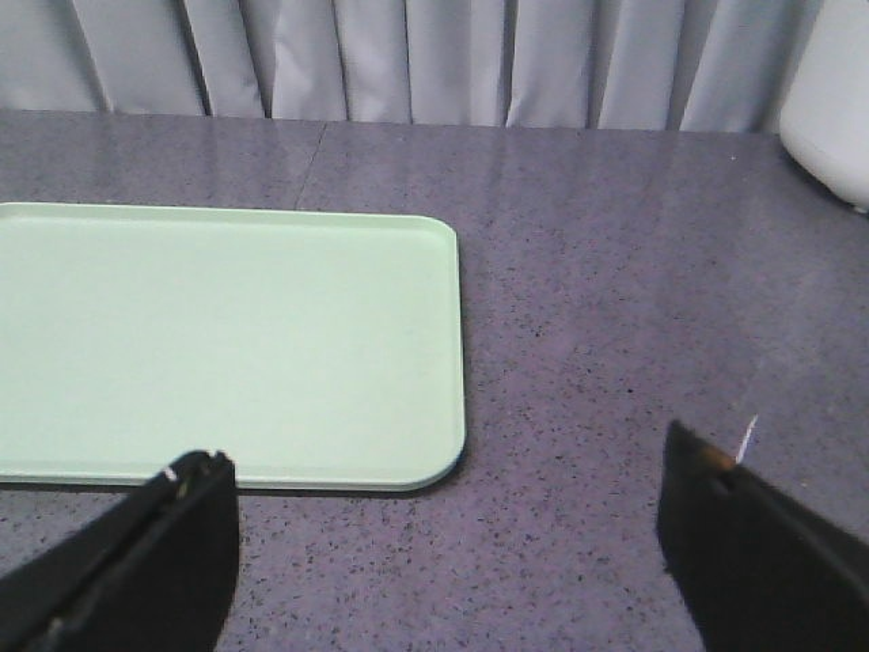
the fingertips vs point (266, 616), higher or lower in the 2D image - higher
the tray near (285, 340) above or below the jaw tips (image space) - above
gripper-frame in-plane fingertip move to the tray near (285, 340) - 10 cm left / 9 cm down
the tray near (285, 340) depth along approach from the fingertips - 28 cm
